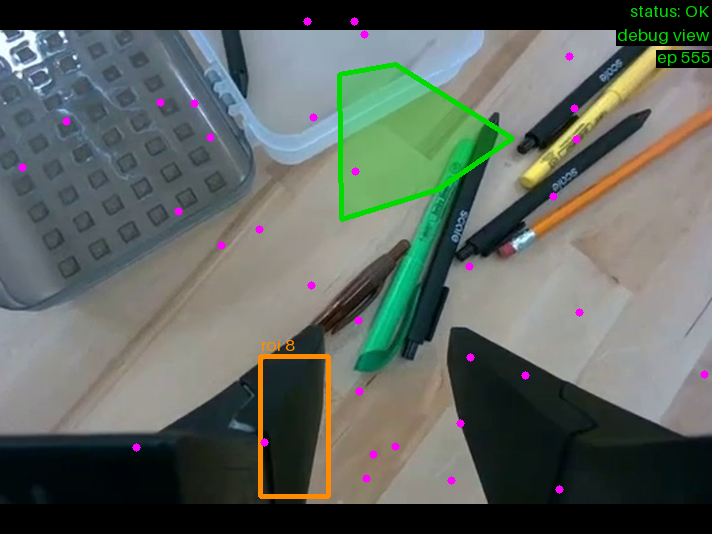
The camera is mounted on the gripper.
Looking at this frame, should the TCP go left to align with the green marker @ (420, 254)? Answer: Nope
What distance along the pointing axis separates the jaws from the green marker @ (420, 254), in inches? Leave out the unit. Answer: 4.7
